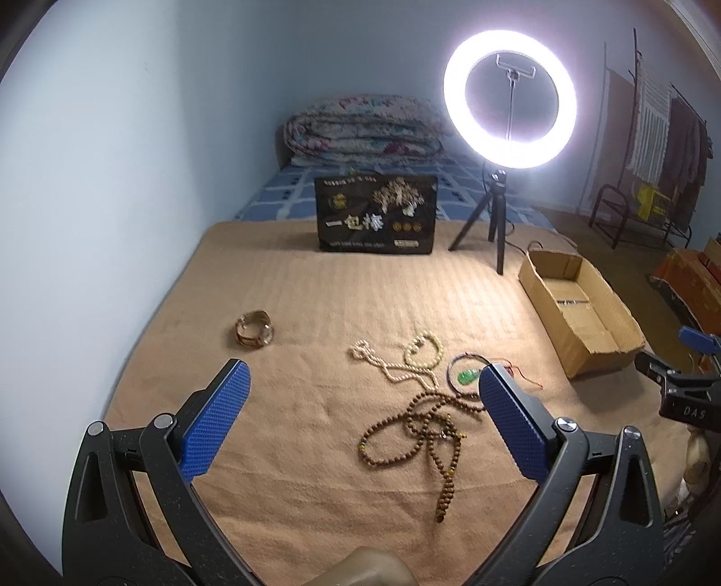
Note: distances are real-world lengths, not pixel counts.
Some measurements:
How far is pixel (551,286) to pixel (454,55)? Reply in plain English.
Straight line: 0.467 m.
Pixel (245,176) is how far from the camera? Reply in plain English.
Somewhere near 0.816 m.
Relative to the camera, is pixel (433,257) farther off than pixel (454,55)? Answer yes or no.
Yes
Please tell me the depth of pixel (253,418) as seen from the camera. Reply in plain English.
It's about 0.283 m away.
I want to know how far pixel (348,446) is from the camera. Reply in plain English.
Roughly 0.264 m.
